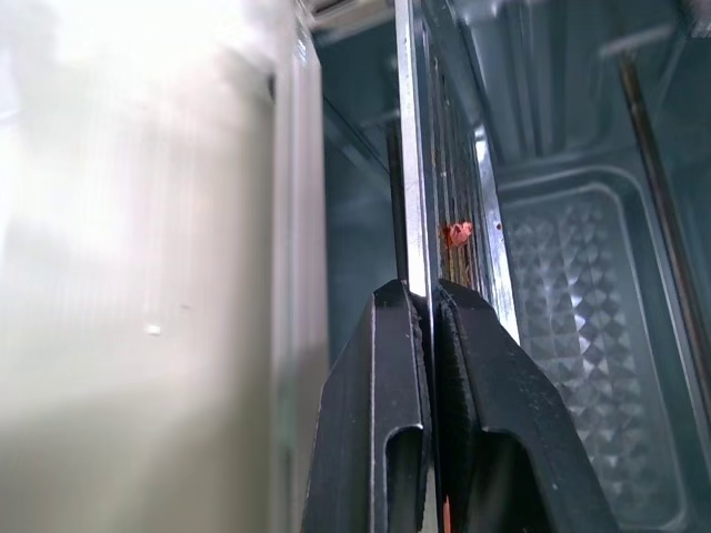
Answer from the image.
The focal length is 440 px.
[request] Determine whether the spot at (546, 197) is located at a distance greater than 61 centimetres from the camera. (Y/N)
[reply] N.
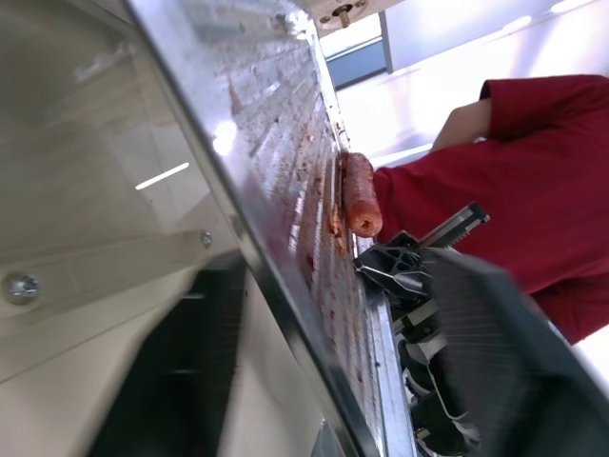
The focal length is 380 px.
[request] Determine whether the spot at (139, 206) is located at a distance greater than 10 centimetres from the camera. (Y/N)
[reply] Y.
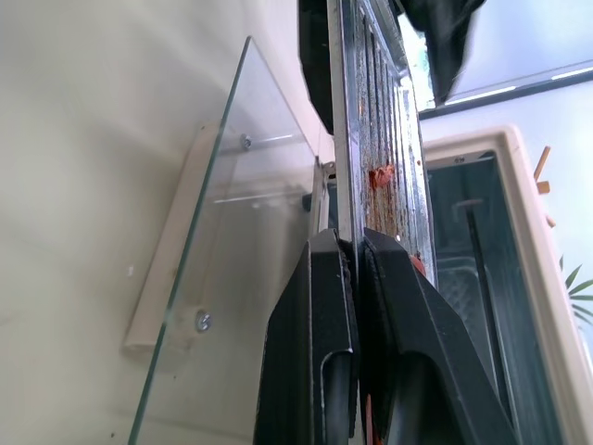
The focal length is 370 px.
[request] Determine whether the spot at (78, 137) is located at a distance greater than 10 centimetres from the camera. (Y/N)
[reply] Y.
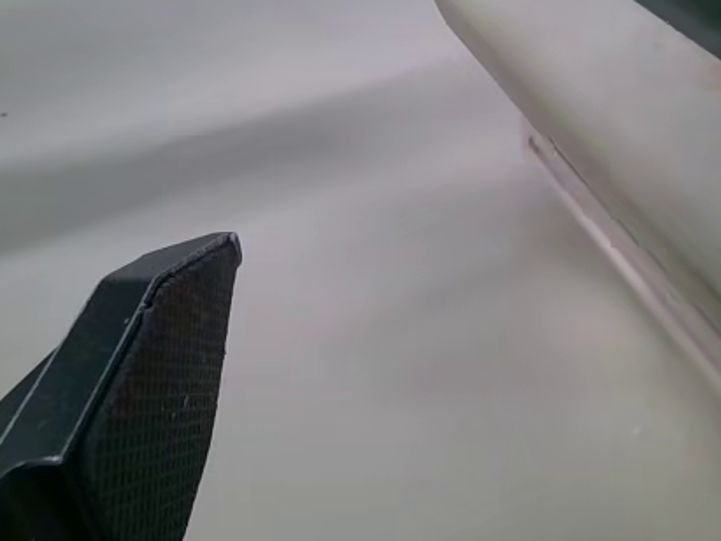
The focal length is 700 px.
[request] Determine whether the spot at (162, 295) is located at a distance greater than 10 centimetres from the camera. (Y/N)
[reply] N.
